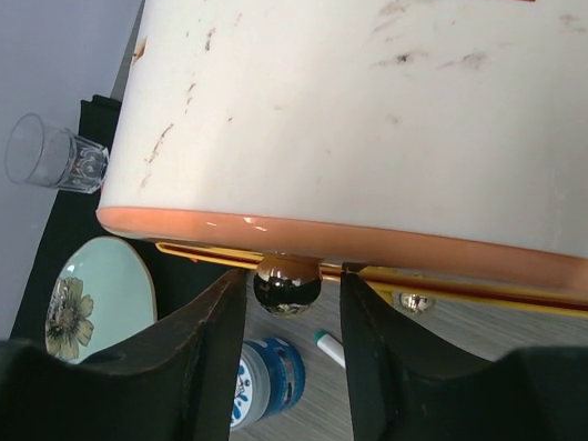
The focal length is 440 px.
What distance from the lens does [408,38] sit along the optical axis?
0.09 meters

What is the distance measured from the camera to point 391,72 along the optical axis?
0.09m

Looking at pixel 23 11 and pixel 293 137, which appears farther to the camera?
pixel 23 11

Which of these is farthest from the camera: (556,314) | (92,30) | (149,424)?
(92,30)

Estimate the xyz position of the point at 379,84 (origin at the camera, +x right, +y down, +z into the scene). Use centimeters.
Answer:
(1.9, -2.9, 9.4)

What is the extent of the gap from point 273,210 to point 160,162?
42 millimetres

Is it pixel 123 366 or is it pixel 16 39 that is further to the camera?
pixel 16 39

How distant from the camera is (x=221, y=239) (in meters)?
0.11

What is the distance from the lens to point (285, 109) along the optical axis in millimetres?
101

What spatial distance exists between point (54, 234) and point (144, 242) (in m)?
0.18

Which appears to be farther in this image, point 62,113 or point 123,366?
point 62,113

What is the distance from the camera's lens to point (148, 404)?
0.181 feet

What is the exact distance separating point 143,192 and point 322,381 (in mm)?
280

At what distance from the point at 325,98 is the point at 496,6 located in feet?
0.13

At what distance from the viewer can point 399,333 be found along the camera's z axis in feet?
0.29

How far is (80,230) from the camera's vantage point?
553 mm

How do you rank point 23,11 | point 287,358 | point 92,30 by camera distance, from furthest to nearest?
1. point 92,30
2. point 23,11
3. point 287,358

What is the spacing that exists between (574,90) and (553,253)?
3.4 centimetres

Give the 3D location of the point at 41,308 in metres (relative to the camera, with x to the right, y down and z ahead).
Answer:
(-0.336, 0.117, 0.574)

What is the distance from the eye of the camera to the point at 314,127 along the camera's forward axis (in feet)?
0.32

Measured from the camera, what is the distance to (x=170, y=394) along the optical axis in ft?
0.21

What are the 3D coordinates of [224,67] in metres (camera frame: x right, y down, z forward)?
(-0.018, -0.039, 0.113)

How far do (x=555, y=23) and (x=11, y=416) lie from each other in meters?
0.11
